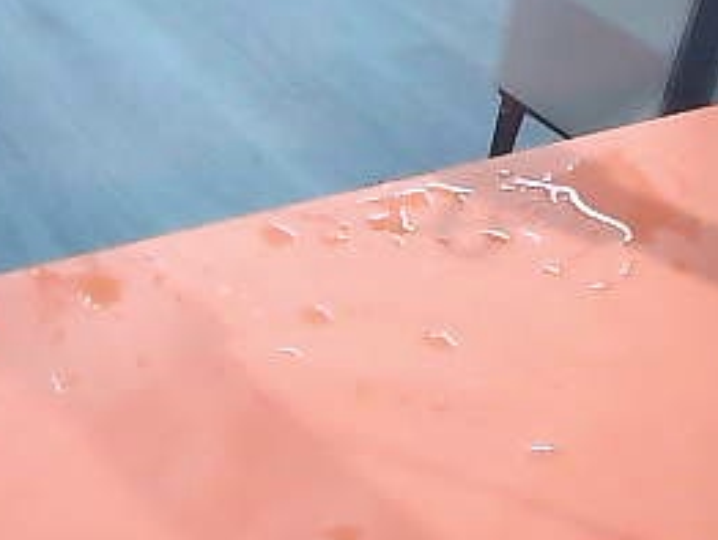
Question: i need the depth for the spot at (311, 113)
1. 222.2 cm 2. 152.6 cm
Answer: 1.

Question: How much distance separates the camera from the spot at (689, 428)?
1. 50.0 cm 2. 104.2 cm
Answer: 1.

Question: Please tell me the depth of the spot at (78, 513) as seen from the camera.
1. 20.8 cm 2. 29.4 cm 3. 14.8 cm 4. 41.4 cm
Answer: 4.

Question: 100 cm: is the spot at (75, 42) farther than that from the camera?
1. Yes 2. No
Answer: 1.

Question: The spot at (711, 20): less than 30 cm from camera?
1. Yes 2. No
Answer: 2.

